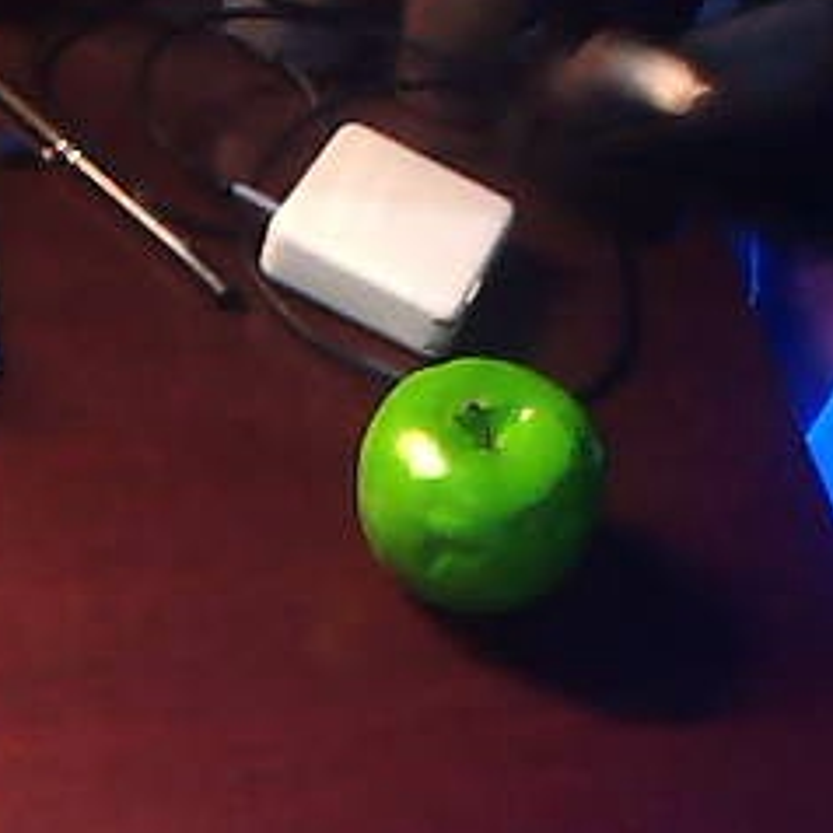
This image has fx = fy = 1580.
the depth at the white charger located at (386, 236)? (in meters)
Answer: 0.605 m.
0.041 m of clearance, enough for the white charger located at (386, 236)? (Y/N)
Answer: N.
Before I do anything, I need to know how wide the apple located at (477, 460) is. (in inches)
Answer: 3.1 in.
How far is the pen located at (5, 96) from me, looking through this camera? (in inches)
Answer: 24.8 in.
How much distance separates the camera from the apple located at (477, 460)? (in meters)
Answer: 0.494 m.
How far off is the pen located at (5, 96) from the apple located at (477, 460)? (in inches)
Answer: 10.9 in.
